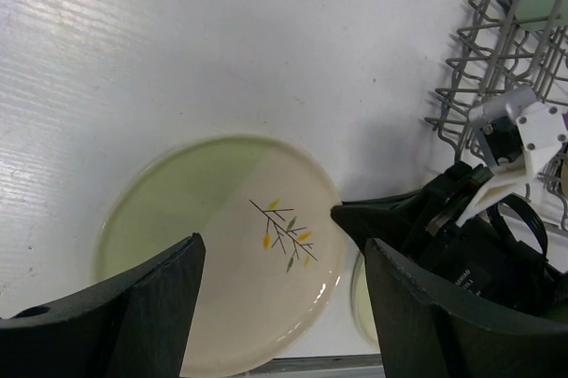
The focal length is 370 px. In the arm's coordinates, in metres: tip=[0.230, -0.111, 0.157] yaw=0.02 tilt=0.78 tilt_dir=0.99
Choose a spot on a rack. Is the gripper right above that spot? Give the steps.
Rack: at (503, 57)
Going straight down, the gripper lands at: (195, 177)
Gap right in the image ≈ 0.315 m
Gap up in the image ≈ 0.104 m
Image right, in the arm's axes = (cos(yaw), sin(yaw)) = (cos(0.02), sin(0.02)) = (1.000, 0.020)
Image up, in the arm's axes = (-sin(yaw), cos(yaw)) = (-0.020, 1.000)
Move = gap right × image right + gap up × image up = 0.315 × (1.000, 0.020) + 0.104 × (-0.020, 1.000) = (0.313, 0.110) m
Goal = tip + move = (0.230, -0.111) + (0.313, 0.110) = (0.543, -0.001) m
Distance to move = √(0.313² + 0.110²) = 0.332 m
Lined up (within 0.02 m)? 0.332 ≥ 0.02, so no
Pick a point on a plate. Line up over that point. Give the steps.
Plate: at (256, 197)
Going straight down, the gripper lands at: (195, 177)
Gap right in the image ≈ 0.050 m
Gap up in the image ≈ -0.021 m
Image right, in the arm's axes = (cos(yaw), sin(yaw)) = (cos(0.02), sin(0.02)) = (1.000, 0.020)
Image up, in the arm's axes = (-sin(yaw), cos(yaw)) = (-0.020, 1.000)
Move = gap right × image right + gap up × image up = 0.050 × (1.000, 0.020) + (-0.021) × (-0.020, 1.000) = (0.050, -0.020) m
Goal = tip + move = (0.230, -0.111) + (0.050, -0.020) = (0.280, -0.131) m
Distance to move = √(0.050² + (-0.020)²) = 0.054 m
Lined up to begin with (within 0.02 m)? 0.054 ≥ 0.02, so no
